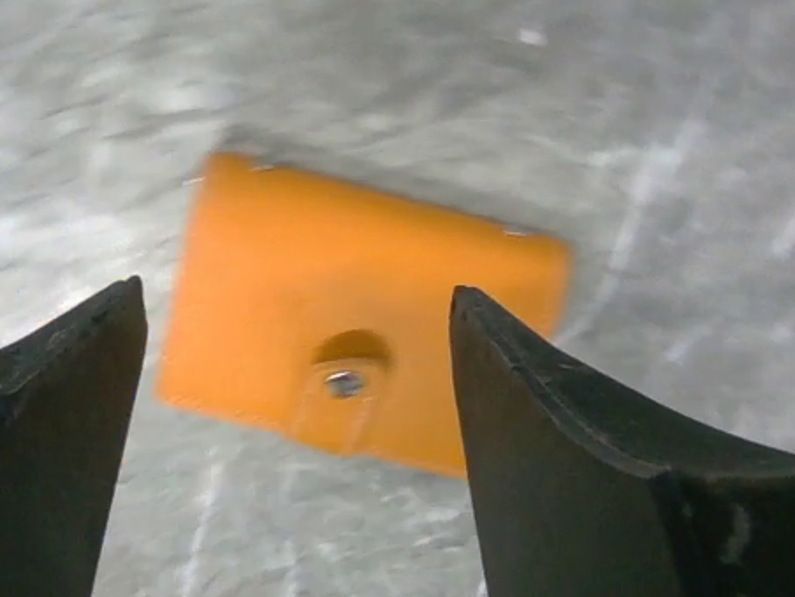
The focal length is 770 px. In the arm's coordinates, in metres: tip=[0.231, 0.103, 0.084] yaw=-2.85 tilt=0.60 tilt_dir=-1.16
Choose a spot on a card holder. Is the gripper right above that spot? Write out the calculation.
Card holder: at (363, 294)
Where the gripper would land: (324, 199)
Offset right in the image ≈ 0.012 m
Offset up in the image ≈ -0.027 m
Image right, in the arm's axes = (cos(yaw), sin(yaw)) = (cos(-2.85), sin(-2.85)) = (-0.958, -0.287)
Image up, in the arm's axes = (-sin(yaw), cos(yaw)) = (0.287, -0.958)
Move = offset right × image right + offset up × image up = 0.012 × (-0.958, -0.287) + (-0.027) × (0.287, -0.958) = (-0.019, 0.022) m
New position = tip + move = (0.231, 0.103) + (-0.019, 0.022) = (0.212, 0.125) m
Distance to move = √((-0.019)² + 0.022²) = 0.029 m
Lined up (within 0.02 m)? 0.029 ≥ 0.02, so no
